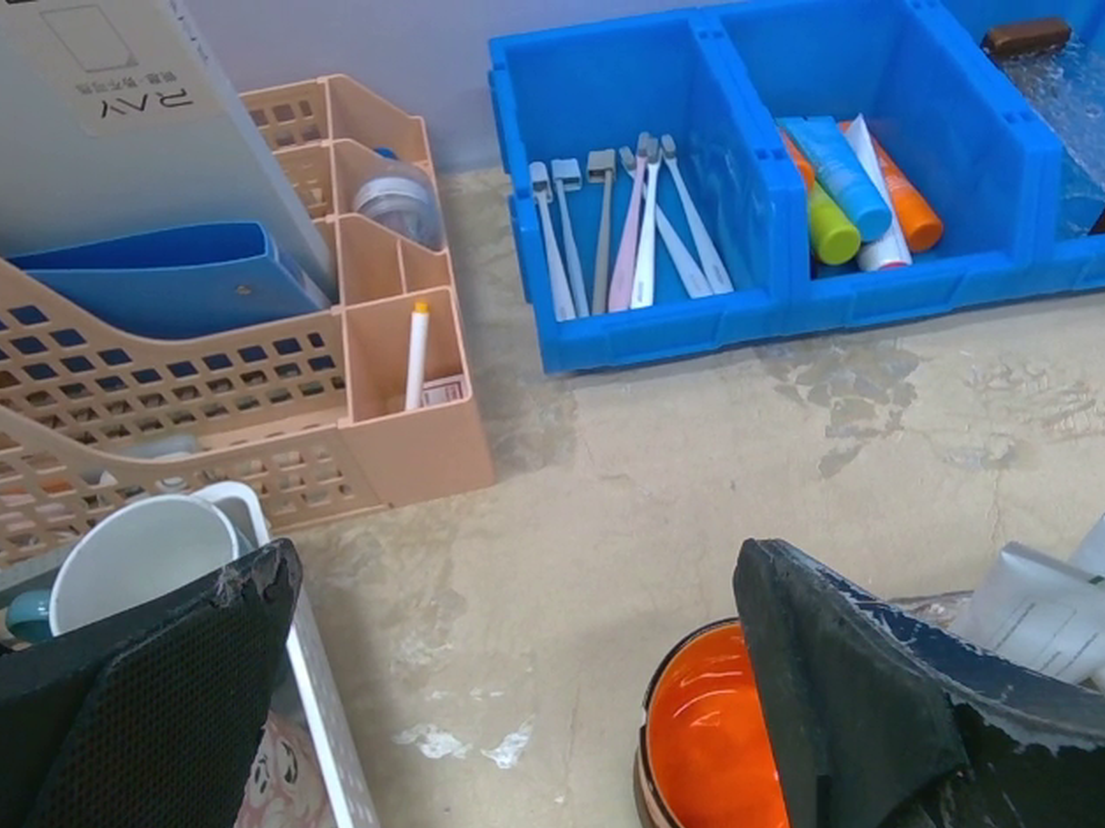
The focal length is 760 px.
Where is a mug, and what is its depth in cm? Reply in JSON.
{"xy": [169, 537], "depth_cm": 34.9}
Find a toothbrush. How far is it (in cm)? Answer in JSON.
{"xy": [713, 268], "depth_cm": 53.1}
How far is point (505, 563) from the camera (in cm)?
43.0
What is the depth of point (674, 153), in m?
0.597
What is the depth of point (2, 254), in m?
0.364
